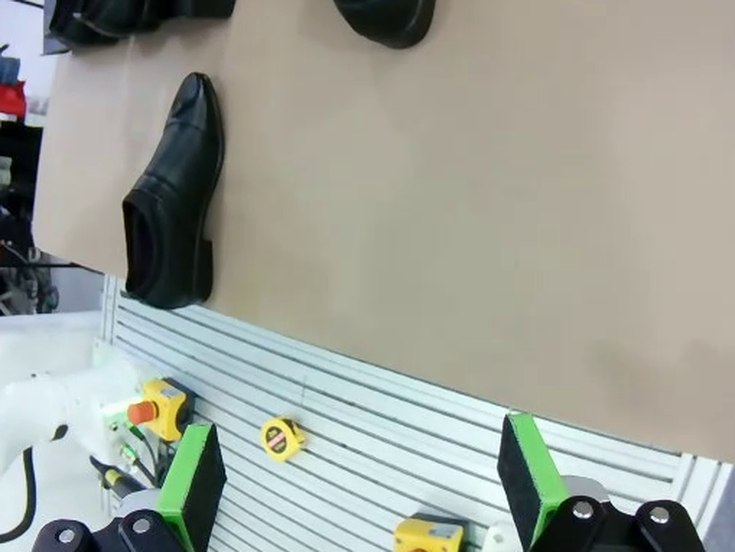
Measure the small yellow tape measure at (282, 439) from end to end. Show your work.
Physical size ≈ 5.6 cm
Edges: (270, 421), (293, 454)
Apparent size = √((293 − 270)² + (454 − 421)²) = 40 px
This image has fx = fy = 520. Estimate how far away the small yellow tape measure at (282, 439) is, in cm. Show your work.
Depth = focal length × physical size / apparent size = 520 × 5.6 / 40 = 72.8 cm
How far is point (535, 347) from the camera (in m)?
0.40
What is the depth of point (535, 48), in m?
0.38
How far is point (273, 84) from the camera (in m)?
0.53
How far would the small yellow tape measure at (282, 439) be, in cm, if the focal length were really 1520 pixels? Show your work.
Depth = focal length × physical size / apparent size = 1520 × 5.6 / 40 = 212.8 cm
